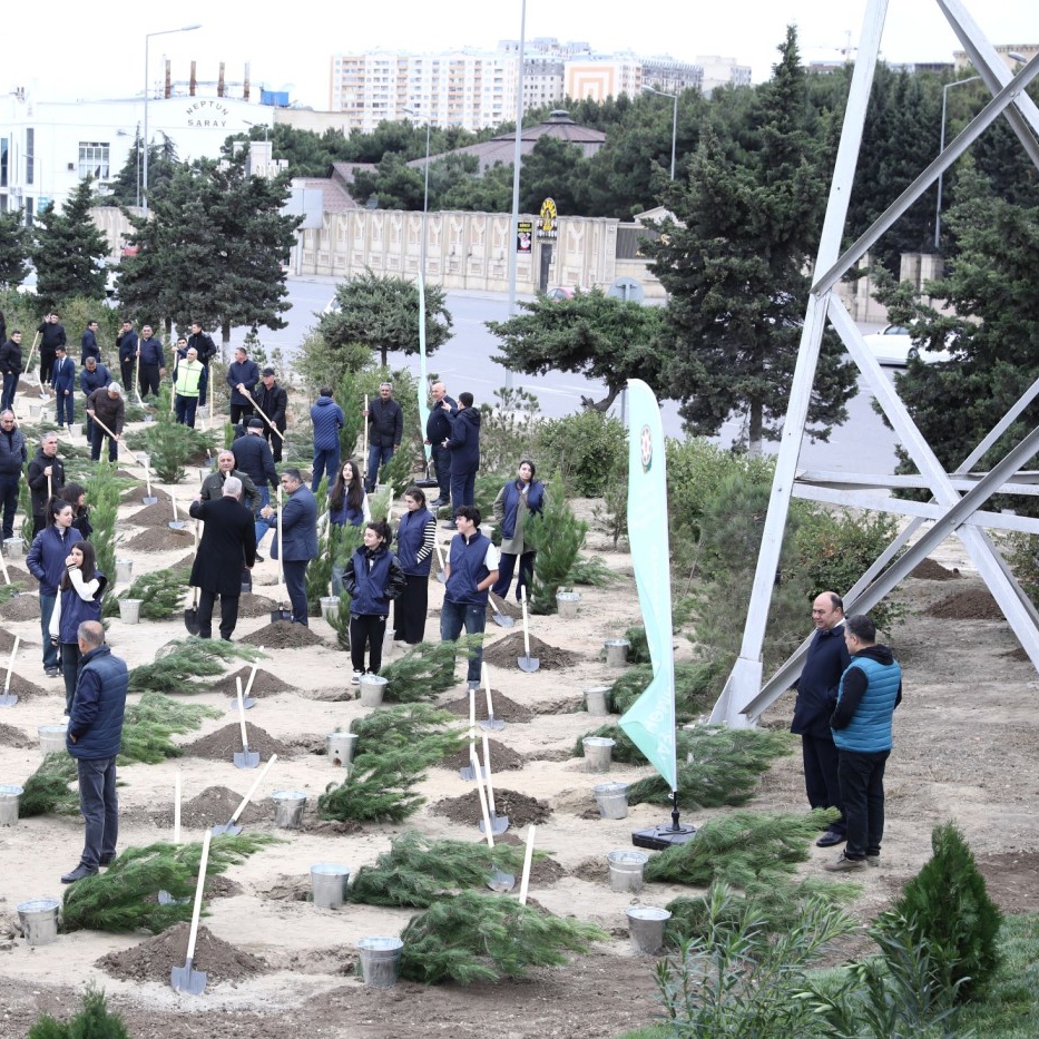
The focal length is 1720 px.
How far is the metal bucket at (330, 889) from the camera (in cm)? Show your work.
Edge pixels: (330, 863), (330, 908)
Actual size ≈ 23.6 cm
Size in the image = 908 − 863 = 45 px
Distance from the camera = focal length × actual size / size in the image = 1720 × 23.6 / 45 = 902.0 cm
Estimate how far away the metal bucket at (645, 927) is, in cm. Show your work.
Edge pixels: (648, 906), (648, 954)
Actual size ≈ 23.5 cm
Size in the image = 954 − 906 = 48 px
Distance from the camera = focal length × actual size / size in the image = 1720 × 23.5 / 48 = 842.1 cm
